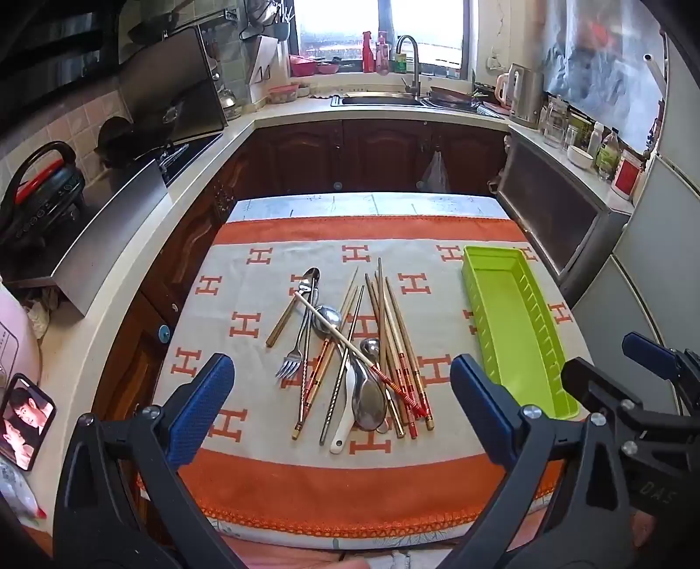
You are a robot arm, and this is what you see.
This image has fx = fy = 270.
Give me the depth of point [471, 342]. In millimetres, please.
Roughly 341 millimetres.

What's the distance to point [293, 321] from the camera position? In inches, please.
It's roughly 15.0 inches from the lens.

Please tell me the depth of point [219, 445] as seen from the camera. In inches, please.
It's about 10.0 inches away.

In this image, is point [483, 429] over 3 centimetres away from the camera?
yes

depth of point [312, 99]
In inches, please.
That's 44.0 inches.

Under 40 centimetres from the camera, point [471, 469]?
yes

